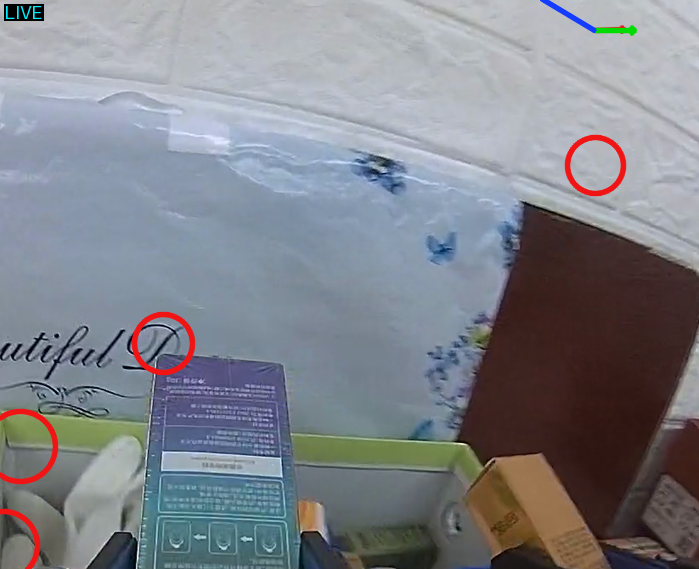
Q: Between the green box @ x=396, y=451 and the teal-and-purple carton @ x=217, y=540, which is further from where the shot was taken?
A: the green box
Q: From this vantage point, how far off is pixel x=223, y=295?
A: 0.311m
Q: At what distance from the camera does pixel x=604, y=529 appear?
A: 0.497m
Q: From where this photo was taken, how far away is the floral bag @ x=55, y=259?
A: 0.275m
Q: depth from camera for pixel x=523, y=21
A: 0.347m
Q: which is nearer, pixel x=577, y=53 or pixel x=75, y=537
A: pixel x=75, y=537
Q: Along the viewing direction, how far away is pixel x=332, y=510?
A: 0.368m
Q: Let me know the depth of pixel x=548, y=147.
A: 0.380m
